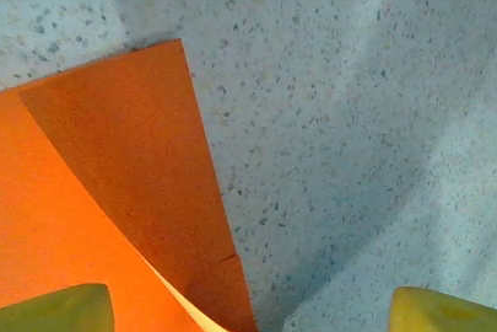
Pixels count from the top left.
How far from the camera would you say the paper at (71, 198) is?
167 millimeters

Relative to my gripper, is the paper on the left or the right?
left

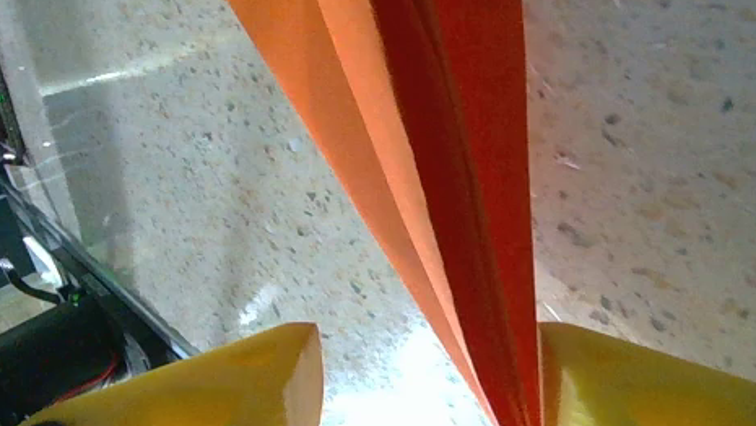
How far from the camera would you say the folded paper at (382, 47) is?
88 millimeters

